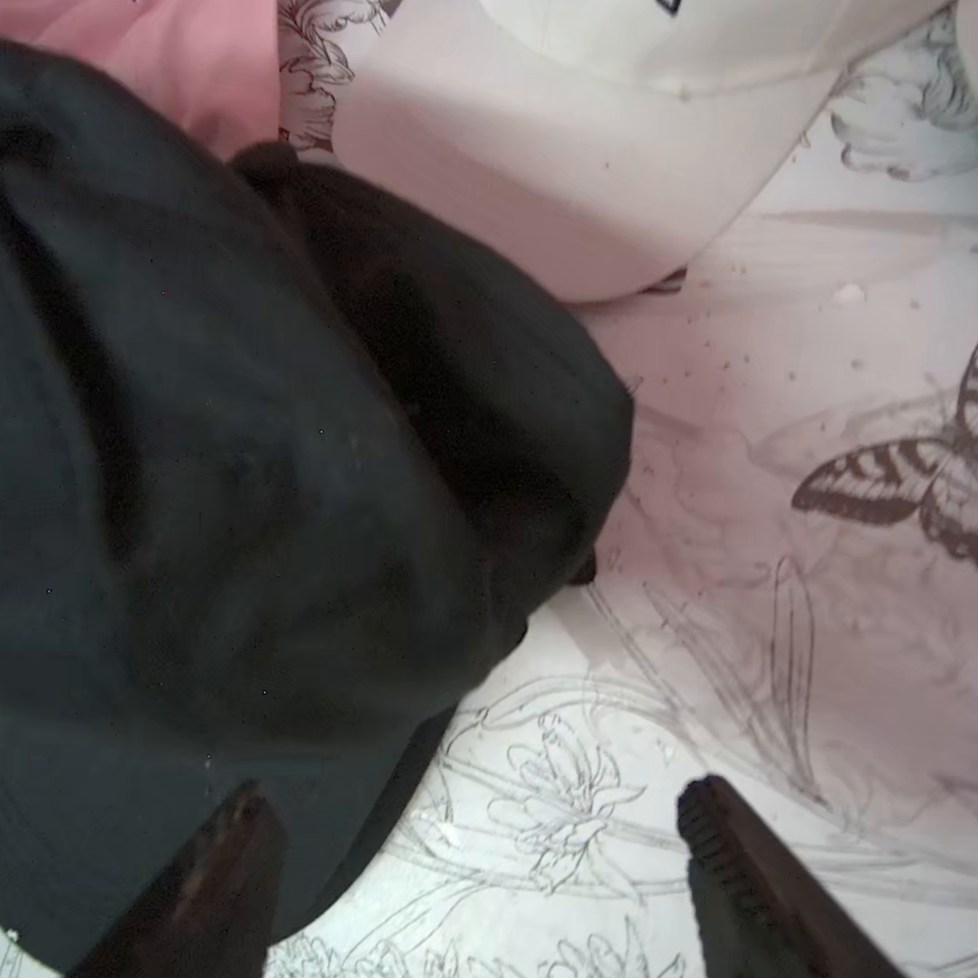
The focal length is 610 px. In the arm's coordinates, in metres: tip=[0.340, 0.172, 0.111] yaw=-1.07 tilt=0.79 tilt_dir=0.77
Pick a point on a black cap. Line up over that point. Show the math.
Black cap: at (183, 463)
Spot straight below the gripper: (567, 741)
Error right in the image ≈ -0.049 m
Error up in the image ≈ 0.052 m
Image right, in the arm's axes = (cos(yaw), sin(yaw)) = (cos(-1.07), sin(-1.07)) = (0.480, -0.877)
Image up, in the arm's axes = (-sin(yaw), cos(yaw)) = (0.877, 0.480)
Move = error right × image right + error up × image up = -0.049 × (0.480, -0.877) + 0.052 × (0.877, 0.480) = (0.022, 0.068) m
New position = tip + move = (0.340, 0.172) + (0.022, 0.068) = (0.362, 0.240) m
Distance to move = √(0.022² + 0.068²) = 0.071 m
Lined up already (within 0.02 m)? 0.071 ≥ 0.02, so no
